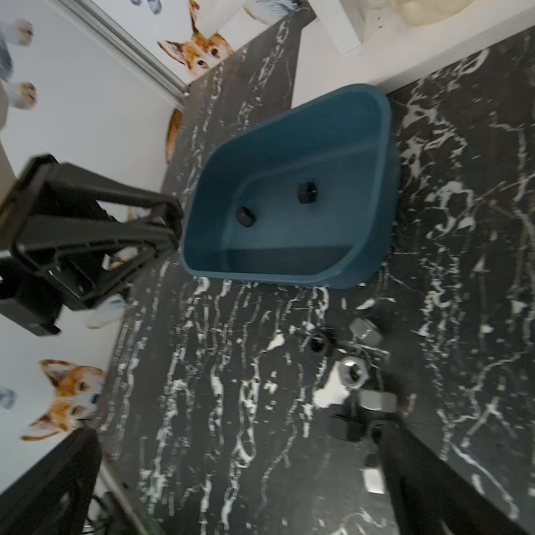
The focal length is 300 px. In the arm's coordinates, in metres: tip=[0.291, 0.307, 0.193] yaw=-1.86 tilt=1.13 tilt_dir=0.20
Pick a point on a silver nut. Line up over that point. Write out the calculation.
Silver nut: pixel (361, 327)
Spot straight below the gripper: (419, 438)
Offset right in the picture ≈ -0.017 m
Offset up in the picture ≈ 0.071 m
Picture right, in the arm's axes = (cos(yaw), sin(yaw)) = (cos(-1.86), sin(-1.86)) = (-0.285, -0.958)
Picture up, in the arm's axes = (-sin(yaw), cos(yaw)) = (0.958, -0.285)
Move = offset right × picture right + offset up × picture up = -0.017 × (-0.285, -0.958) + 0.071 × (0.958, -0.285) = (0.073, -0.004) m
Goal = tip + move = (0.291, 0.307) + (0.073, -0.004) = (0.364, 0.303) m
Length of the move = √(0.073² + (-0.004)²) = 0.073 m
Already lined up (within 0.02 m)? 0.073 ≥ 0.02, so no
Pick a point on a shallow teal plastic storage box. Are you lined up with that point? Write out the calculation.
Shallow teal plastic storage box: pixel (323, 242)
Spot straight below the gripper: (419, 438)
Offset right in the picture ≈ -0.051 m
Offset up in the picture ≈ 0.166 m
Picture right, in the arm's axes = (cos(yaw), sin(yaw)) = (cos(-1.86), sin(-1.86)) = (-0.285, -0.958)
Picture up, in the arm's axes = (-sin(yaw), cos(yaw)) = (0.958, -0.285)
Move = offset right × picture right + offset up × picture up = -0.051 × (-0.285, -0.958) + 0.166 × (0.958, -0.285) = (0.174, 0.002) m
Goal = tip + move = (0.291, 0.307) + (0.174, 0.002) = (0.465, 0.309) m
Length of the move = √(0.174² + 0.002²) = 0.174 m
Lined up (within 0.02 m)? 0.174 ≥ 0.02, so no
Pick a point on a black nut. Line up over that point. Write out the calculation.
Black nut: pixel (308, 192)
Spot straight below the gripper: (419, 438)
Offset right in the picture ≈ -0.052 m
Offset up in the picture ≈ 0.218 m
Picture right, in the arm's axes = (cos(yaw), sin(yaw)) = (cos(-1.86), sin(-1.86)) = (-0.285, -0.958)
Picture up, in the arm's axes = (-sin(yaw), cos(yaw)) = (0.958, -0.285)
Move = offset right × picture right + offset up × picture up = -0.052 × (-0.285, -0.958) + 0.218 × (0.958, -0.285) = (0.224, -0.012) m
Goal = tip + move = (0.291, 0.307) + (0.224, -0.012) = (0.515, 0.295) m
Length of the move = √(0.224² + (-0.012)²) = 0.224 m
Already lined up (within 0.02 m)? 0.224 ≥ 0.02, so no
